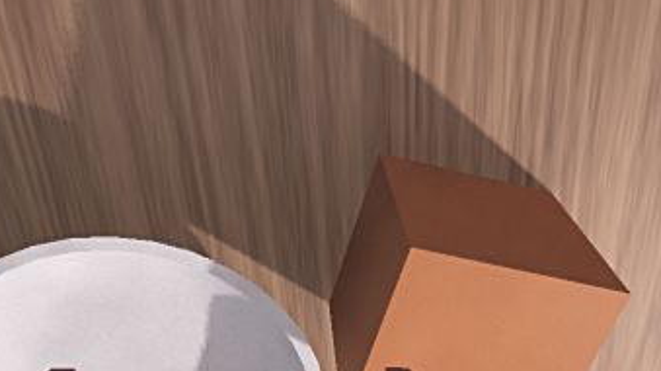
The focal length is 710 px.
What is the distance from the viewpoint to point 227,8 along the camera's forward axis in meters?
0.137

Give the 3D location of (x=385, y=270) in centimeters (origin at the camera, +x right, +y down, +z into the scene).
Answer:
(1.0, 1.5, 12.8)

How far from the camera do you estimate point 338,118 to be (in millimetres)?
148

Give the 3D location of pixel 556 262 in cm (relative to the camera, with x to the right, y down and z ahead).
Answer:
(3.9, 1.4, 12.7)

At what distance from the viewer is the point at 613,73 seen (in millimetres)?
149

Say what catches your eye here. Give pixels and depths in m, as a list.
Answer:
- block (468, 301): 0.122 m

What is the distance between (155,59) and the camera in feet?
0.459

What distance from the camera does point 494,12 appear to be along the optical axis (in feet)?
0.464

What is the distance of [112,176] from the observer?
5.90 inches

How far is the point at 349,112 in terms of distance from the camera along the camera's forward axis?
0.148m

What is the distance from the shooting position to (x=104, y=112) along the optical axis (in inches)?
5.66
